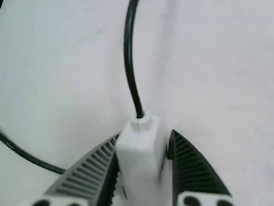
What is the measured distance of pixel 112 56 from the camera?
143 millimetres

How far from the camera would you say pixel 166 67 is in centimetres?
13.0

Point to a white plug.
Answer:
[139,149]

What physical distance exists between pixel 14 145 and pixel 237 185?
7.21 inches

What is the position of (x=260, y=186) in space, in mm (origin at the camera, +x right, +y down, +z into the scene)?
(76, 51, 115)

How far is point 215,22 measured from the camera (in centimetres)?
11.9

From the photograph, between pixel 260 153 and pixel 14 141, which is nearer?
pixel 260 153

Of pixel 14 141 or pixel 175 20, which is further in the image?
pixel 14 141

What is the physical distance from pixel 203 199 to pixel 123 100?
0.280ft

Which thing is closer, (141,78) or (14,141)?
(141,78)

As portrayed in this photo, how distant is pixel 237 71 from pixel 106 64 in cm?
8.8

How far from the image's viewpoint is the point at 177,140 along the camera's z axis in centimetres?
11.4

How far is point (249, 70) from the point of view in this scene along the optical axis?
115 millimetres

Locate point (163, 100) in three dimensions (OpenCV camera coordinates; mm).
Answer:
(20, 0, 132)

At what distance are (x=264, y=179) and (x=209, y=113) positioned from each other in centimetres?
4.9

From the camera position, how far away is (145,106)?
0.447 feet

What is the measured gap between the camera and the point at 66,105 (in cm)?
15.9

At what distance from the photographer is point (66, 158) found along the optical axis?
163 millimetres
